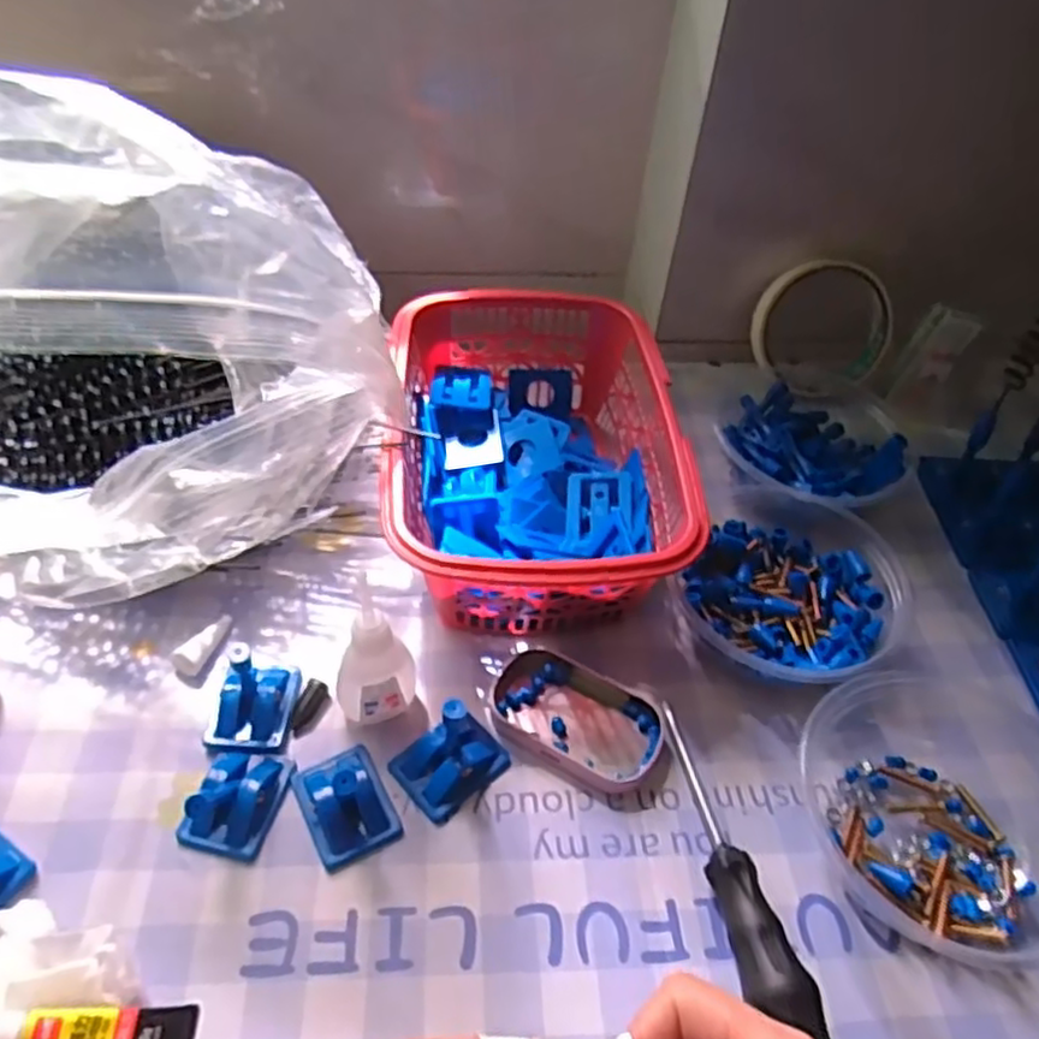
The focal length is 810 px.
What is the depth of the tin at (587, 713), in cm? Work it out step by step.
Edges: (493, 685), (658, 760)
Real size ≈ 8.4 cm
Size in pixels = √((658 − 493)² + (760 − 685)²) = 181 px
Depth = focal length × real size / size in pixels = 810 × 8.4 / 181 = 37.6 cm
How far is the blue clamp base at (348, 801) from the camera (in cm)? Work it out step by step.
Edges: (325, 760), (368, 855)
Real size ≈ 4.3 cm
Size in pixels = √((368 − 325)² + (855 − 760)²) = 104 px
Depth = focal length × real size / size in pixels = 810 × 4.3 / 104 = 33.5 cm
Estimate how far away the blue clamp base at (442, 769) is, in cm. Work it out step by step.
Edges: (410, 798), (486, 729)
Real size ≈ 4.4 cm
Size in pixels = √((486 − 410)² + (798 − 729)²) = 103 px
Depth = focal length × real size / size in pixels = 810 × 4.4 / 103 = 34.6 cm
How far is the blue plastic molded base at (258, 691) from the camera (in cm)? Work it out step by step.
Edges: (245, 645), (215, 750)
Real size ≈ 4.8 cm
Size in pixels = √((245 − 215)² + (750 − 645)²) = 109 px
Depth = focal length × real size / size in pixels = 810 × 4.8 / 109 = 35.7 cm
